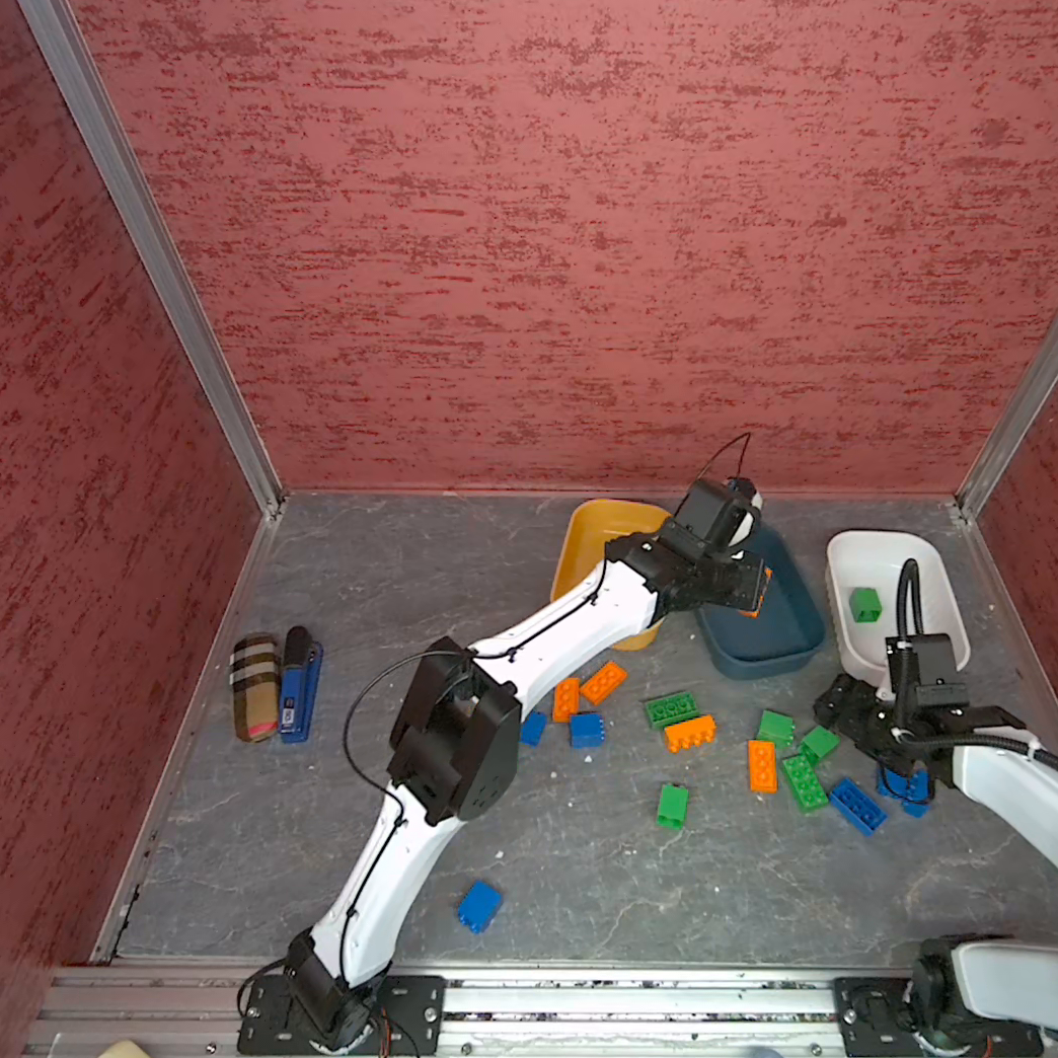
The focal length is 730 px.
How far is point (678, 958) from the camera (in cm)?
79.7
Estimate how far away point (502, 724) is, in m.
0.54
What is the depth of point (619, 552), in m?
0.69
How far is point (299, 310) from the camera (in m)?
1.01
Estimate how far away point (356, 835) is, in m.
0.88
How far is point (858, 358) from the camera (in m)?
1.06
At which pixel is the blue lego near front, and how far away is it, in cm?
(478, 903), 83.1 cm
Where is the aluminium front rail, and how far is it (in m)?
(498, 1021), 0.765 m
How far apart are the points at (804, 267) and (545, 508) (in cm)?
53.3
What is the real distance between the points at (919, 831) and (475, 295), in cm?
88.2
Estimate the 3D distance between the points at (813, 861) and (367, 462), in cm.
89.7
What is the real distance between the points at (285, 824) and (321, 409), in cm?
61.2
